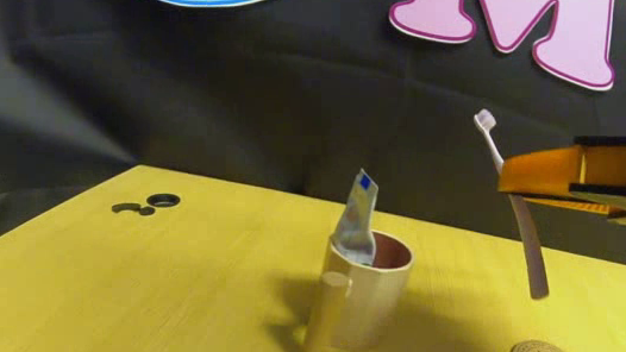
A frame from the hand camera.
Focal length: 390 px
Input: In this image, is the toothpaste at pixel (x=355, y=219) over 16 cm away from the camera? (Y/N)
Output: Y
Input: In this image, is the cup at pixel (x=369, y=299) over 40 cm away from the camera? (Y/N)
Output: N
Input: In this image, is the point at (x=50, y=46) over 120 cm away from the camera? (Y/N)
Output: N
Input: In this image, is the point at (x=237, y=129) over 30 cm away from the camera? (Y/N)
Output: Y
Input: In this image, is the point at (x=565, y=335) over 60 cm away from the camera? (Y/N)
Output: N
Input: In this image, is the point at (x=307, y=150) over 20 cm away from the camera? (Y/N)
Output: Y
